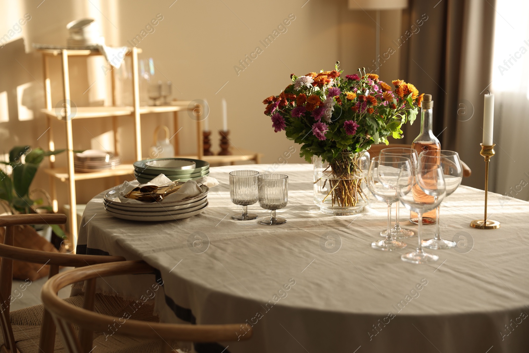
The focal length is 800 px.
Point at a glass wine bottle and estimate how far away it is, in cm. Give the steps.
Position in the image: (422, 146)
Opposite edges: (423, 223), (427, 94)
Size in the image = sqrt((427 - 423)**2 + (223 - 94)**2) = 129 px
Actual size ~ 30.9 cm
Depth = focal length * actual size / size in the image = 800 * 30.9 / 129 = 191.6 cm
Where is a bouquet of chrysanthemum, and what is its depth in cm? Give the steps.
Position in the image: (342, 117)
Opposite edges: (272, 124), (417, 111)
Size in the image = sqrt((417 - 272)**2 + (124 - 111)**2) = 146 px
Actual size ~ 35.1 cm
Depth = focal length * actual size / size in the image = 800 * 35.1 / 146 = 192.3 cm
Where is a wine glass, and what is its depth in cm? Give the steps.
Position in the image: (423, 203)
Opposite edges: (417, 263), (423, 162)
Size in the image = sqrt((423 - 417)**2 + (263 - 162)**2) = 101 px
Actual size ~ 20.9 cm
Depth = focal length * actual size / size in the image = 800 * 20.9 / 101 = 165.5 cm
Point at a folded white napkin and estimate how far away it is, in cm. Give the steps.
Position in the image: (163, 180)
Opposite edges: (110, 198), (217, 185)
Size in the image = sqrt((217 - 110)**2 + (198 - 185)**2) = 108 px
Actual size ~ 27.1 cm
Depth = focal length * actual size / size in the image = 800 * 27.1 / 108 = 200.7 cm
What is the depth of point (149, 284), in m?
1.750
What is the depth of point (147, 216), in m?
1.916
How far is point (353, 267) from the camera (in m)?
1.642
